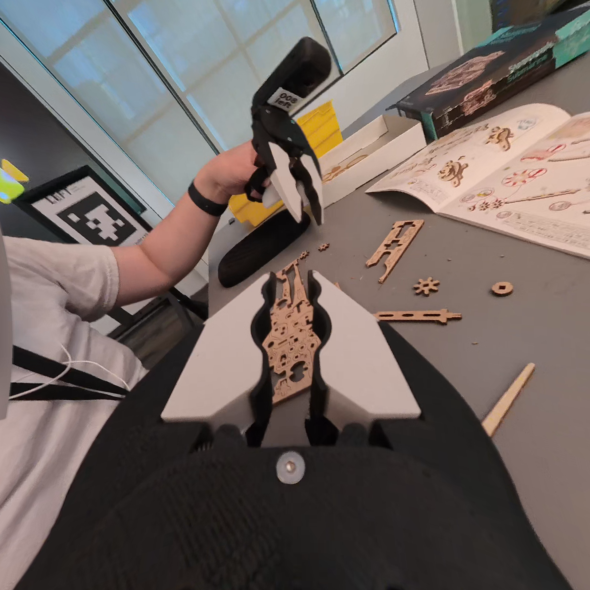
(1) What's the depth to point (332, 155)? (Unit: metres) Digits only.
Solution: 0.516
(2) What's the depth to point (48, 491)? (Unit: metres) Digits only.
Solution: 0.209
(3) What's the depth to point (327, 113)? (Unit: metres) Digits only.
Solution: 0.495
(4) What's the depth to point (140, 197)? (Unit: metres) Digits only.
Solution: 2.507
(5) What's the depth to point (172, 23)? (Unit: metres) Digits only.
Solution: 2.135
